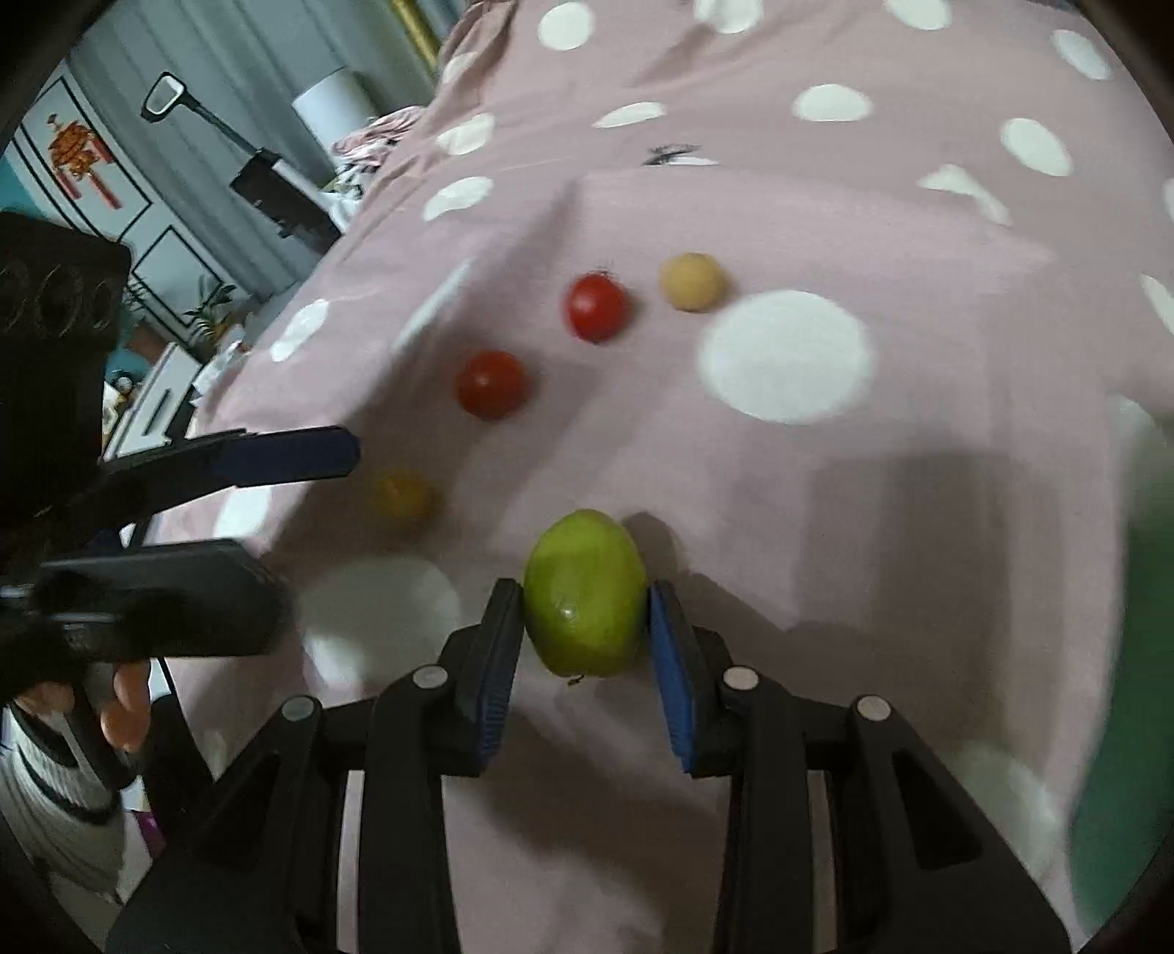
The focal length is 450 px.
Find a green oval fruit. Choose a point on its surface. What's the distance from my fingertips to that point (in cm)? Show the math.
Where the fingertips would meet: pixel (594, 603), depth ≈ 12.9 cm
Green oval fruit: pixel (585, 584), depth ≈ 10.8 cm
Ahead = object depth - fingertip depth = 10.8 - 12.9 = -2.1 cm
Right of the fingertips ≈ -0.2 cm
Down from the fingertips ≈ -1.1 cm
Total distance = √(ahead² + right² + down²) = √((-2.1)² + (-0.2)² + (-1.1)²) = 2.4 cm
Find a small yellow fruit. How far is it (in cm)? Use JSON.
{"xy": [405, 498], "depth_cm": 16.7}
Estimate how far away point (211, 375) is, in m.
0.674
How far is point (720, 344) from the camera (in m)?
0.175
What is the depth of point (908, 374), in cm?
13.6
